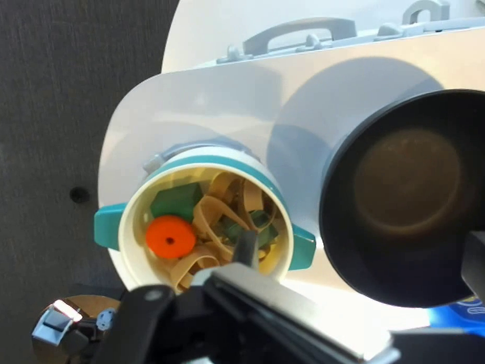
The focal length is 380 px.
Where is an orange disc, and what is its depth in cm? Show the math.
Location: (170, 231)
Opposite edges: (145, 237), (196, 237)
Apparent size = 196 - 145 = 51 px
Actual size ≈ 3.8 cm
Depth = focal length · actual size / apparent size = 380 · 3.8 / 51 = 28.3 cm
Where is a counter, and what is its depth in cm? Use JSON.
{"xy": [194, 105], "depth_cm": 31.9}
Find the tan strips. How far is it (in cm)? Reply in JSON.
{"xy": [253, 197], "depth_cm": 27.3}
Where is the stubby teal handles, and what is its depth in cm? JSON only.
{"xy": [303, 247], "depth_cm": 28.7}
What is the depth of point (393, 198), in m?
0.334
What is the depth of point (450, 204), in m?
0.331
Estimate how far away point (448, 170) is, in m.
0.324
